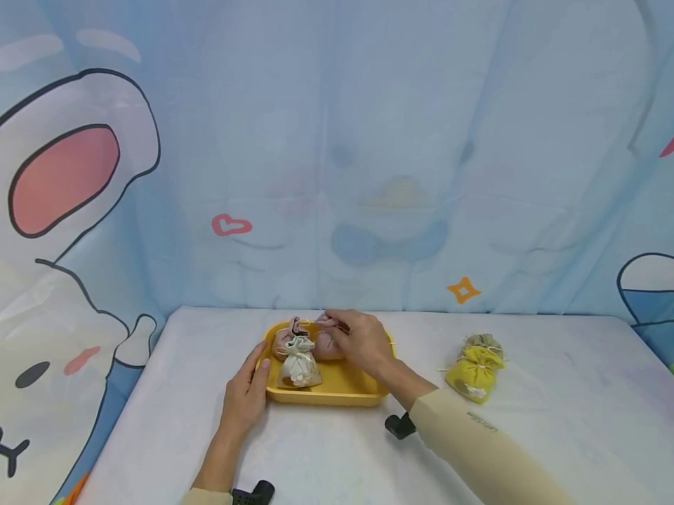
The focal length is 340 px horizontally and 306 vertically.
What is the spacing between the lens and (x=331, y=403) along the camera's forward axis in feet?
1.958

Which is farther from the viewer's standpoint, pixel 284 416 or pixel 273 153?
pixel 284 416

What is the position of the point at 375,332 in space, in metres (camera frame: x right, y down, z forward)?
(0.061, 0.143, 0.562)

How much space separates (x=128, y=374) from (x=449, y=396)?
1.795ft

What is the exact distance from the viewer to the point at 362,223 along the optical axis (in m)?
0.602

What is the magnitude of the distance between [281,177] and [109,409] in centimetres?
50.5

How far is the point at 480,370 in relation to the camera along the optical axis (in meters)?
0.596

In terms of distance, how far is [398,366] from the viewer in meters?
0.531

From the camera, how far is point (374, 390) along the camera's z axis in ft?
2.085

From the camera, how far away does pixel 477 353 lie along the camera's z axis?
60.3 centimetres

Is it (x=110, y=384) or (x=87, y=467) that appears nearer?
(x=87, y=467)

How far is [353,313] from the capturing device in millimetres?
576

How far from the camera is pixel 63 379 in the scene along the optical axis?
460 mm

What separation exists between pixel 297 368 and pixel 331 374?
0.285 ft

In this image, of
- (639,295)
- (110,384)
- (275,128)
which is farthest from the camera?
(639,295)

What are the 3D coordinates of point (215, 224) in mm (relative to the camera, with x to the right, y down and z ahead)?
(-209, -53, 582)

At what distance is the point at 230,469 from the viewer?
47.9 centimetres

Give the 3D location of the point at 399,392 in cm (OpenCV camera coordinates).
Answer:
(8.7, 21.9, 49.0)

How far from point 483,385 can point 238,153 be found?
57.4 cm

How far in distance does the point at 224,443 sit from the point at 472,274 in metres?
0.544

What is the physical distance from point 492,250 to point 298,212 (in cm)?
35.8

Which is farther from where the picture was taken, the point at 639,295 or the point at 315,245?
the point at 639,295

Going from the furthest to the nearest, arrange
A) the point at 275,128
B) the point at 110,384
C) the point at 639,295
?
the point at 639,295 → the point at 110,384 → the point at 275,128
